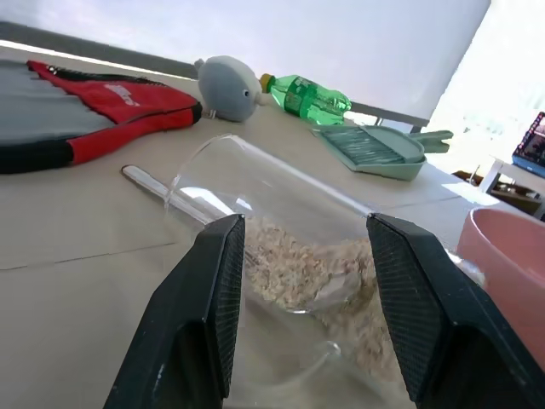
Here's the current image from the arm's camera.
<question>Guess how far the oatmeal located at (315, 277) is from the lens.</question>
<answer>13.9 cm</answer>
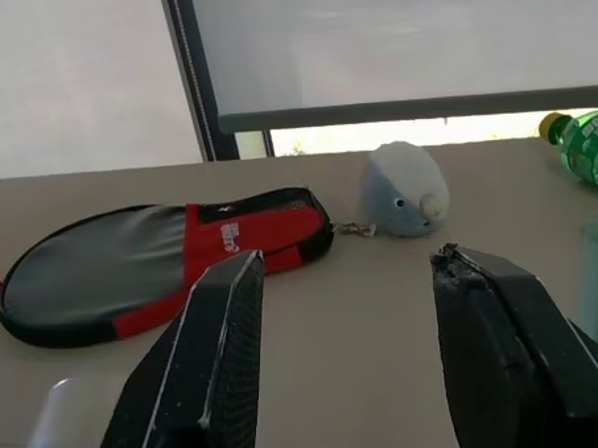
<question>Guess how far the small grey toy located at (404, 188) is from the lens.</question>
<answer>40.0 cm</answer>
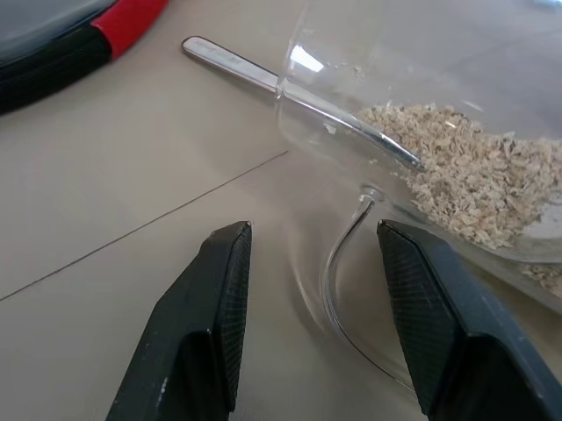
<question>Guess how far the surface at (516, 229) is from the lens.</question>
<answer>11.2 cm</answer>
